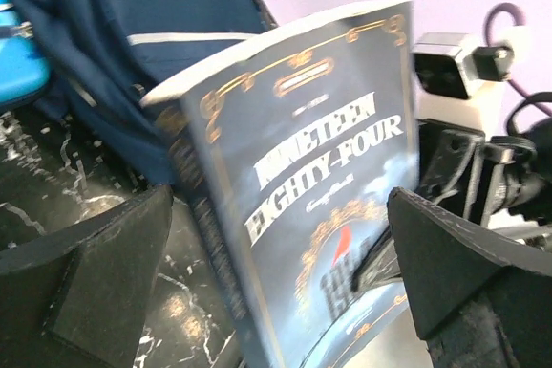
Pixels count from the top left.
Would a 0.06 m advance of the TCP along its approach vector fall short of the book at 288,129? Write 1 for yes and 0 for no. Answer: 0
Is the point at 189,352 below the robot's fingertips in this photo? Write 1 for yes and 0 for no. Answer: 1
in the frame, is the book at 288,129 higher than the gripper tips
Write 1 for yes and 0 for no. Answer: 1
